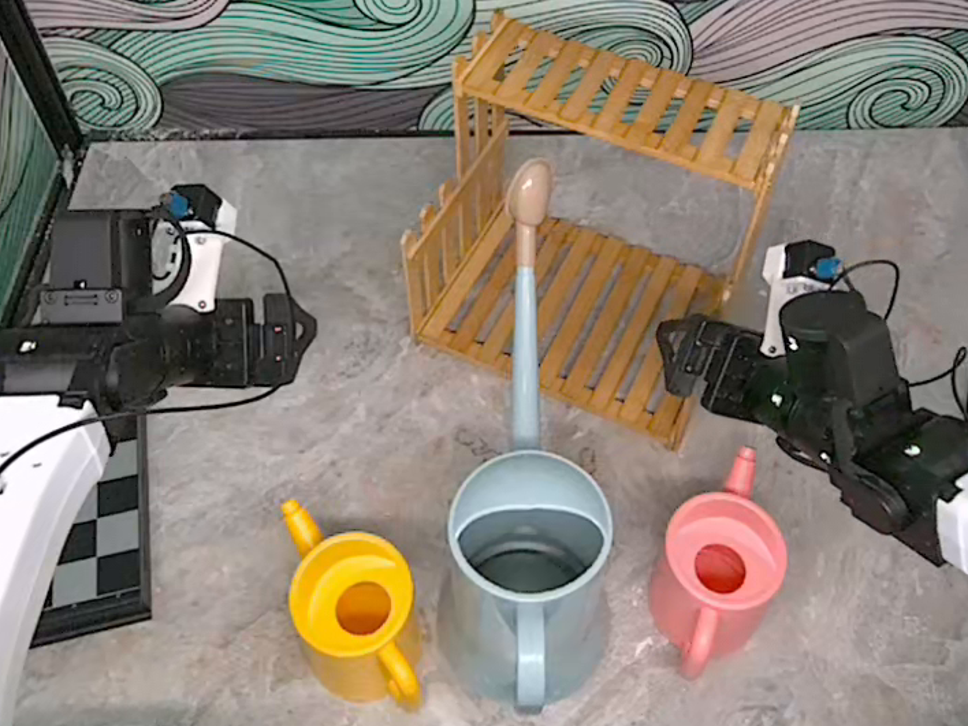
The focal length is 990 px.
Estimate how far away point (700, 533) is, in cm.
79.1
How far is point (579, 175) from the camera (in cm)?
120.5
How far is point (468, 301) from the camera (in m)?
1.05
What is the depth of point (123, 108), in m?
1.25
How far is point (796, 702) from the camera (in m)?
0.82
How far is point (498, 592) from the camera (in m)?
0.67
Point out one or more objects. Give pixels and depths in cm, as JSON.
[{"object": "pink watering can", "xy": [719, 561], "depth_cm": 79.5}, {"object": "yellow watering can", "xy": [353, 594], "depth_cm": 76.4}, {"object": "black and white checkerboard", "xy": [104, 579], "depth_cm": 84.7}]
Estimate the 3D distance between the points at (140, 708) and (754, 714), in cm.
50.1
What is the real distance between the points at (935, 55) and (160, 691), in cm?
106.7
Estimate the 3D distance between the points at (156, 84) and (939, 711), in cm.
105.1
